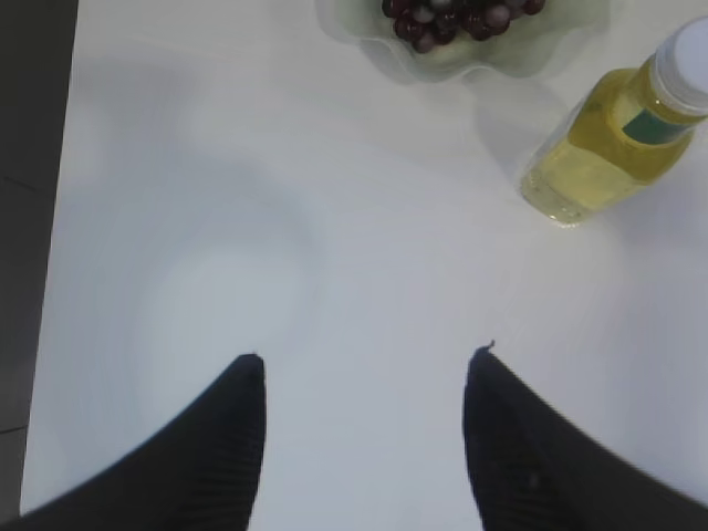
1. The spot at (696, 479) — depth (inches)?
approximately 15.4 inches
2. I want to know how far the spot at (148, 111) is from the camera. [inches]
approximately 18.2 inches
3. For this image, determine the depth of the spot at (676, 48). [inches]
approximately 9.3 inches
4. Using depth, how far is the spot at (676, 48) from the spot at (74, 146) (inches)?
approximately 17.1 inches
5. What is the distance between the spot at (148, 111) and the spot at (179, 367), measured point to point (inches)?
approximately 8.5 inches
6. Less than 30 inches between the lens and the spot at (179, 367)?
yes
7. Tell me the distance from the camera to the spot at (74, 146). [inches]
approximately 18.1 inches
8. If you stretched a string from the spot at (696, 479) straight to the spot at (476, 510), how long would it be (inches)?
approximately 6.2 inches
